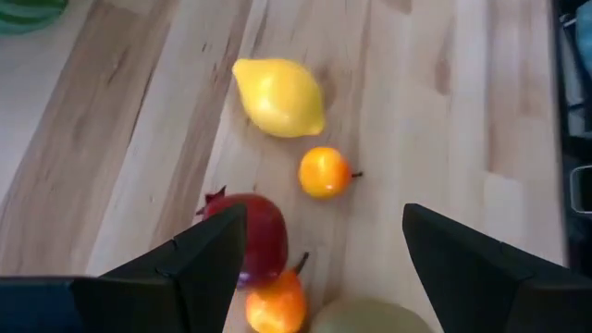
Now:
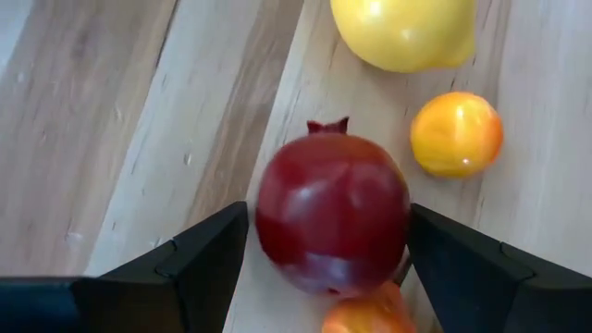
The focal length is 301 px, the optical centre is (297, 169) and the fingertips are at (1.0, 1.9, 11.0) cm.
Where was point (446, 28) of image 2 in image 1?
[306, 114]
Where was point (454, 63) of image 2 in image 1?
[316, 131]
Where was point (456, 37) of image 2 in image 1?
[313, 118]
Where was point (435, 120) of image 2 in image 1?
[309, 165]
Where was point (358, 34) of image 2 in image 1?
[258, 118]
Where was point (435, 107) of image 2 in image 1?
[309, 156]
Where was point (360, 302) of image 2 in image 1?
[265, 287]
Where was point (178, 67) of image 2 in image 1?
[145, 139]
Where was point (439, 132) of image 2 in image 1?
[312, 173]
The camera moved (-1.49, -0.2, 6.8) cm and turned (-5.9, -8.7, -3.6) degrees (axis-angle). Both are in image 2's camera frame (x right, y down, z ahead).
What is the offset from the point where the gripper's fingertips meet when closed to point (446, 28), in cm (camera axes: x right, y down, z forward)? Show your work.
Same point in image 1: (306, 114)
Lens distortion: small
Corrected for the turn = (306, 114) rotated by (5.9, 8.7, 3.6) degrees = (358, 82)
Shift in x = 358 − 446 = -88 px
Pixels from centre = 358 − 297 = 61 px
Depth = (focal length × move right − pixels from centre × move ahead) ÷ shift = (301 × (-1.49) − 61 × 6.8) ÷ (-88) = (-448.49 − 414.8) ÷ (-88) = -863.29 ÷ (-88) = 9.8 cm
Right of the camera = (x − centre x) × depth ÷ focal length = (446 − 297) × 9.8 ÷ 301 = 4.9 cm
Down from the camera = (y − centre y) × depth ÷ focal length = (28 − 169) × 9.8 ÷ 301 = -4.6 cm
From the fingertips = (right, down, depth) − fingertips = (4.9, -4.6, 9.8) − (1.0, 1.9, 11.0) = (3.9, -6.5, -1.2) cm
Between the fingers? no
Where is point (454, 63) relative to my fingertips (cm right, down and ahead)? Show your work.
Same point in image 1: (316, 131)
Lens distortion: small
Corrected for the turn = (316, 131) rotated by (5.9, 8.7, 3.6) degrees = (367, 101)
Shift in x = 367 − 454 = -87 px
Pixels from centre = 367 − 297 = 70 px
Depth = (focal length × move right − pixels from centre × move ahead) ÷ shift = (301 × (-1.49) − 70 × 6.8) ÷ (-87) = (-448.49 − 476) ÷ (-87) = -924.49 ÷ (-87) = 10.6 cm
Right of the camera = (x − centre x) × depth ÷ focal length = (454 − 297) × 10.6 ÷ 301 = 5.5 cm
Down from the camera = (y − centre y) × depth ÷ focal length = (63 − 169) × 10.6 ÷ 301 = -3.7 cm
From the fingertips = (right, down, depth) − fingertips = (5.5, -3.7, 10.6) − (1.0, 1.9, 11.0) = (4.5, -5.6, -0.4) cm
Between the fingers? no
